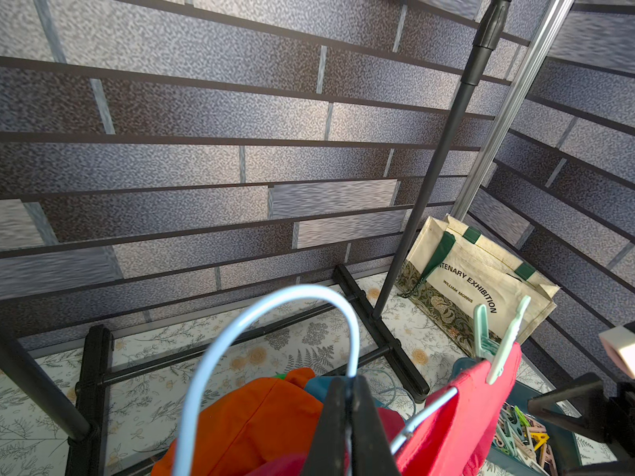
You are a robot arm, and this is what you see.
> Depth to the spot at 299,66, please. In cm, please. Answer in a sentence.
It's 47.0 centimeters away.
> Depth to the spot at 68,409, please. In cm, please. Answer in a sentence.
It's 39.3 centimeters away.
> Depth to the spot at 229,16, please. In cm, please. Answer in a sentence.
It's 40.1 centimeters away.
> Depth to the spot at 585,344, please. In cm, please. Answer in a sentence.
It's 58.8 centimeters away.
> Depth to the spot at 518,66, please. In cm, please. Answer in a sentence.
It's 64.1 centimeters away.
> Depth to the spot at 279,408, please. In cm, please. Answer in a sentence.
It's 41.1 centimeters away.
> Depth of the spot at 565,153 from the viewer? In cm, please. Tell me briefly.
Estimated at 59.1 centimeters.
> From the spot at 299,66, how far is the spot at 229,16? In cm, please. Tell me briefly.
Roughly 12.1 centimeters in a straight line.
